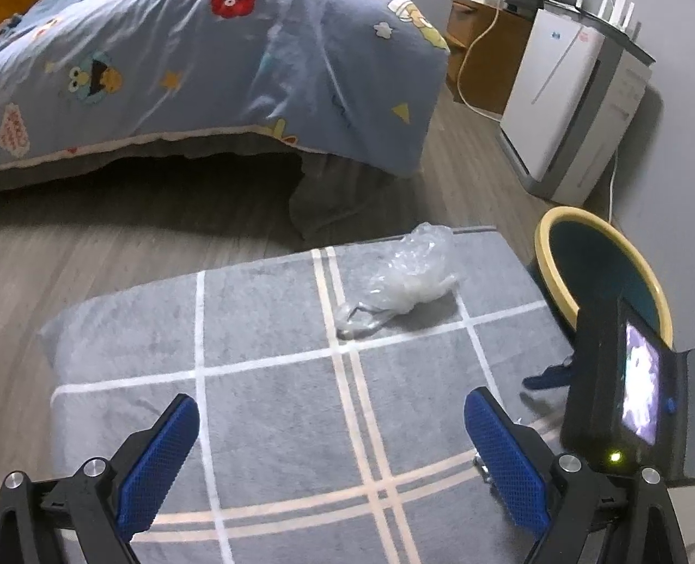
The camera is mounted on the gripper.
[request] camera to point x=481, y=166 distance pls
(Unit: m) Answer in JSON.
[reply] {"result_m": 0.938}
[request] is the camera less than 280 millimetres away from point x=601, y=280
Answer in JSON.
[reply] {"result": false}
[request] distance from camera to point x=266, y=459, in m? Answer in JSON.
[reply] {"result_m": 0.216}
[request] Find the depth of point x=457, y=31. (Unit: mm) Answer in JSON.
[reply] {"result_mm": 1167}
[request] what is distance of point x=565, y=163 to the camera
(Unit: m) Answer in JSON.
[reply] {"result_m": 0.780}
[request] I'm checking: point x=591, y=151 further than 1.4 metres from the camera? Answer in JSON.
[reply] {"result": false}
